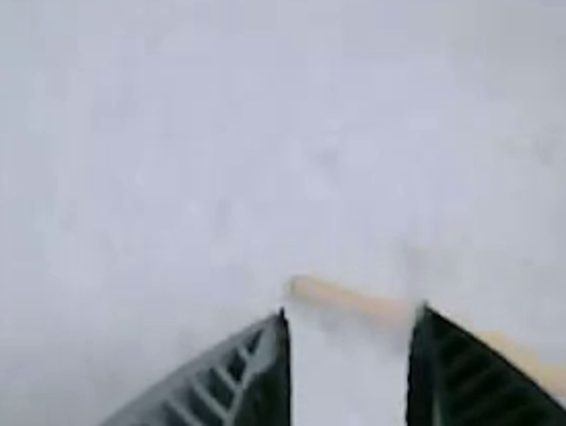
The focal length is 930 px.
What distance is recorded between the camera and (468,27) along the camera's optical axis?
25.6cm

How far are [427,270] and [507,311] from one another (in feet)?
0.07

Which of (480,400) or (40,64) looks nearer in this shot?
(480,400)

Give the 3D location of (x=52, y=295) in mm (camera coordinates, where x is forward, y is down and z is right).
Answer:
(242, 21, -58)

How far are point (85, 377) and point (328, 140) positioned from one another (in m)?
0.09

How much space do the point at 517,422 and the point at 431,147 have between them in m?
0.14

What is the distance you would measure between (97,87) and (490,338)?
0.14 metres

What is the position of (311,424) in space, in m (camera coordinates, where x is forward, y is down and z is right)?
(0.212, 0.048, 0.007)

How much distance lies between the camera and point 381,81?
25.3 cm

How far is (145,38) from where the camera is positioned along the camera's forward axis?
27.8cm

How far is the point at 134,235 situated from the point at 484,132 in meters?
0.10

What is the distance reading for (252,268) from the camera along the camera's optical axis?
23.4cm

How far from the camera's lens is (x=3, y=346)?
0.781ft

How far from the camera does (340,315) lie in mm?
223

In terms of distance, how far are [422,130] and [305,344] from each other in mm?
65

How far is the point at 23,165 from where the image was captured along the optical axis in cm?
26.4

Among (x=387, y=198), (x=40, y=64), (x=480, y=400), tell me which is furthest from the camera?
(x=40, y=64)

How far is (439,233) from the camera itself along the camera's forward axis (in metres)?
0.23

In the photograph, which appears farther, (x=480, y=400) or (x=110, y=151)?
(x=110, y=151)

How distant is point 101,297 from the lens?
0.785ft

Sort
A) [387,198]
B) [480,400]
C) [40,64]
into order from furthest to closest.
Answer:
[40,64] > [387,198] > [480,400]

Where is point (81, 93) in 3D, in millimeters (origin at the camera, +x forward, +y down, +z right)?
(273, -35, -58)

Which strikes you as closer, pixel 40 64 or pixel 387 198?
pixel 387 198
